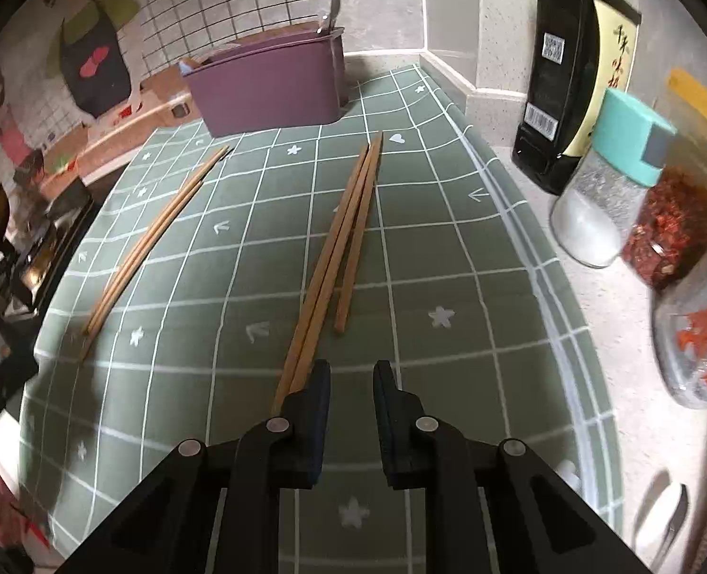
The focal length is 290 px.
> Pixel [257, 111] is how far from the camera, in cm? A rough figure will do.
28 centimeters.
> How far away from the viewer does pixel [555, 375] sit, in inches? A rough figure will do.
5 inches.
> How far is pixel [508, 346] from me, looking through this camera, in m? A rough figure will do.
0.13 meters.
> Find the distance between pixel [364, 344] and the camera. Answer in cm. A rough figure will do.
15 centimeters.
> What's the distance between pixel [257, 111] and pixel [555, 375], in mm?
366 millimeters.
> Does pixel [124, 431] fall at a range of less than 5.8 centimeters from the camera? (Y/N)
N.
